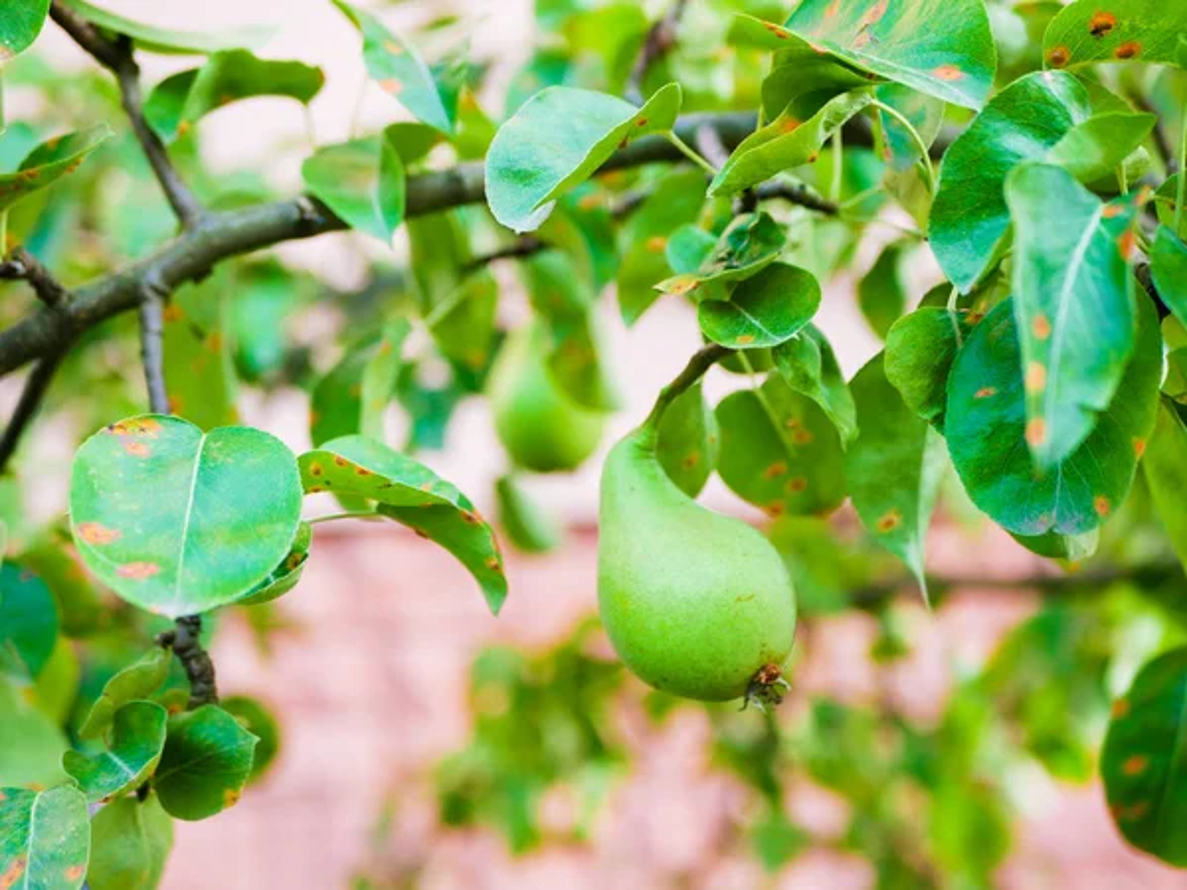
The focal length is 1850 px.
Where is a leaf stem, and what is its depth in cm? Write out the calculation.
Location: (914, 137)
Opposite edges: (877, 99), (934, 192)
Apparent size = sqrt((934 - 877)^2 + (192 - 99)^2) = 109 px
True size ≈ 2.8 cm
Distance from the camera = focal length * true size / apparent size = 1850 * 2.8 / 109 = 47.5 cm
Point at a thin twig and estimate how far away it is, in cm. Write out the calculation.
Location: (153, 347)
Opposite edges: (149, 283), (157, 412)
Apparent size = sqrt((157 - 149)^2 + (412 - 283)^2) = 129 px
True size ≈ 3.6 cm
Distance from the camera = focal length * true size / apparent size = 1850 * 3.6 / 129 = 51.6 cm
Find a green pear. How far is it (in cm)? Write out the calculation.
Location: (687, 584)
Opposite edges: (610, 453), (760, 697)
Apparent size = sqrt((760 - 610)^2 + (697 - 453)^2) = 286 px
True size ≈ 7.0 cm
Distance from the camera = focal length * true size / apparent size = 1850 * 7.0 / 286 = 45.3 cm
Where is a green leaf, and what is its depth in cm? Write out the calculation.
Location: (1069, 303)
Opposite edges: (1065, 173), (1069, 453)
Apparent size = sqrt((1069 - 1065)^2 + (453 - 173)^2) = 280 px
True size ≈ 5.5 cm
Distance from the camera = focal length * true size / apparent size = 1850 * 5.5 / 280 = 36.3 cm
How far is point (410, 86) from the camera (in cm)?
54.1
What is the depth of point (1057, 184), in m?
0.377
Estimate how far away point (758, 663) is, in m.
0.448
